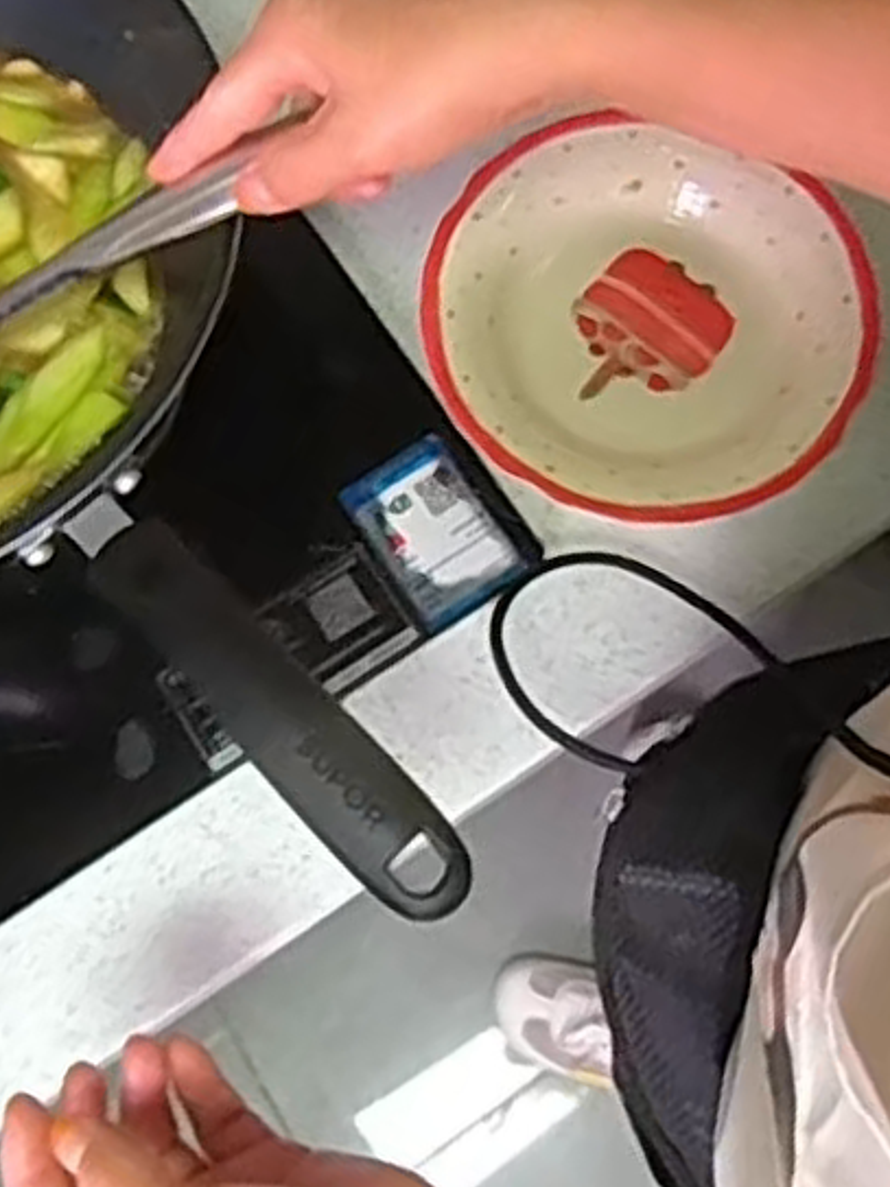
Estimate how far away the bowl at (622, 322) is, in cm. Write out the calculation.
Opposite edges: (418, 319), (882, 319)
Real span ≈ 22.2 cm
Apparent span = 882 - 418 = 464 px
Focal length ≈ 1320 px
Distance = focal length × real span / apparent span = 1320 × 22.2 / 464 = 63.2 cm
